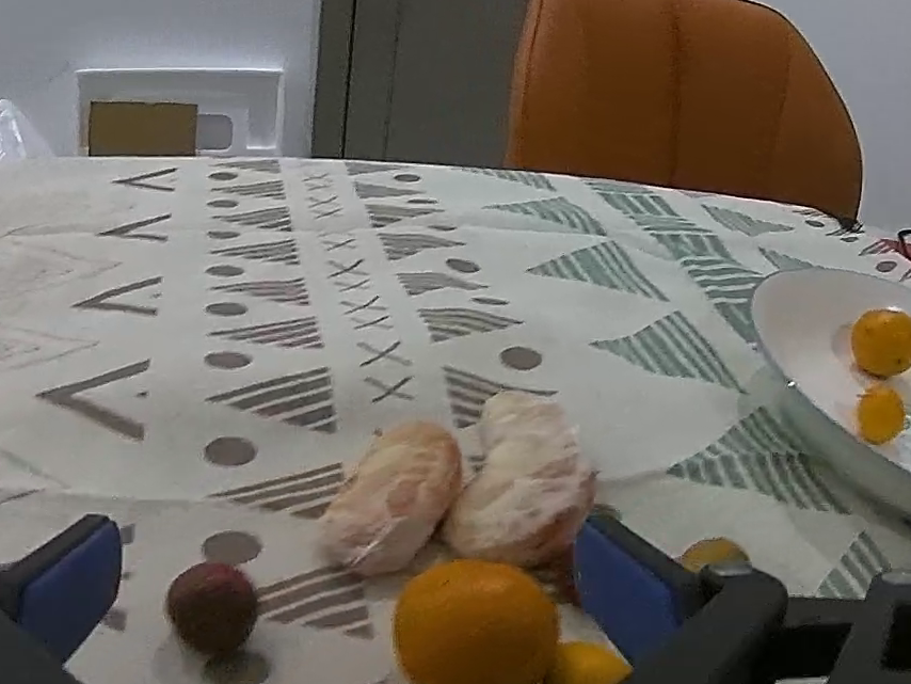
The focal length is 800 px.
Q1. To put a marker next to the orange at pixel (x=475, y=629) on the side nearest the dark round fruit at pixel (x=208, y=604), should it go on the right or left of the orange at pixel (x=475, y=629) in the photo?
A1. left

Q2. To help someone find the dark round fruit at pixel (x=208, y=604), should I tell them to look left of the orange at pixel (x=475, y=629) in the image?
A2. yes

